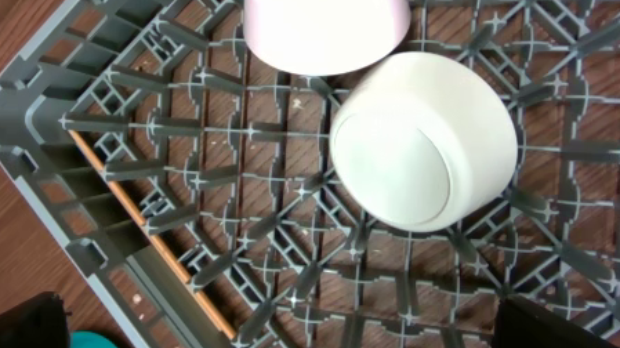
Going by the image alone, is the thin wooden stick seen at 210,310 on the right or the left of the white bowl seen at 423,134?
left
Is it more than 10 cm in a straight line from the gripper's fingertips to the pink bowl seen at 327,2?
Yes
In the image, to move the thin wooden stick seen at 210,310 to the pink bowl seen at 327,2, is the direction down or up?
up
The thin wooden stick seen at 210,310 is the goal; which way does the pink bowl seen at 327,2 move relative to the camera: farther or closer?
farther
The white bowl seen at 423,134 is fixed. To meet it, should the thin wooden stick seen at 210,310 go farther from the camera or closer to the camera? Reply with one of those two words.
closer
Which direction in the image, down or up, should the white bowl seen at 423,134 be moved toward the thin wooden stick seen at 210,310?
down
